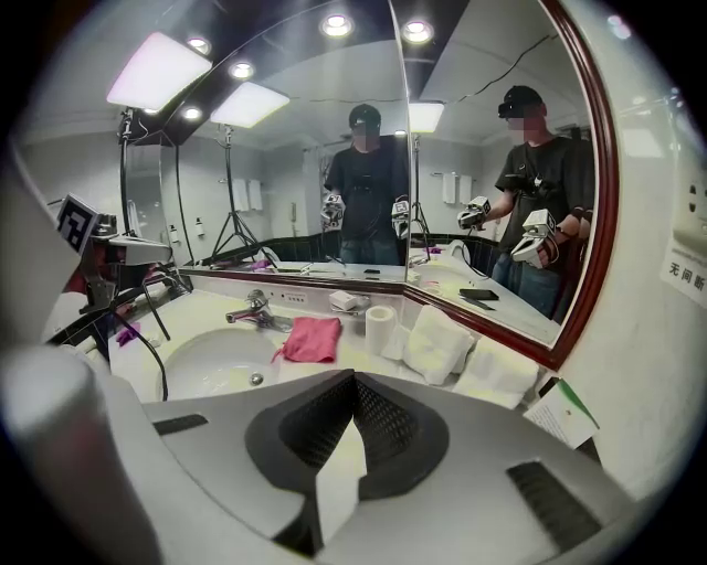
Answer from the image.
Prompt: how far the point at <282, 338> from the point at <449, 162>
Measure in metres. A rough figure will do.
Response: 2.4 metres

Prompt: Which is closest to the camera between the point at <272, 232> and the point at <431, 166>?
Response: the point at <431, 166>

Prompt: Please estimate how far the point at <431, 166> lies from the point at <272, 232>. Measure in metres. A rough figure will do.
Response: 2.2 metres

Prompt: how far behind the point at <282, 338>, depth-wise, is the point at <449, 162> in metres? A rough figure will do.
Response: 1.1 metres

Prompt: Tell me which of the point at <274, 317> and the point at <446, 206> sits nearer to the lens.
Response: the point at <274, 317>

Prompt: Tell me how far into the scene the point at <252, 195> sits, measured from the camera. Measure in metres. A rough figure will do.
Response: 1.6 metres

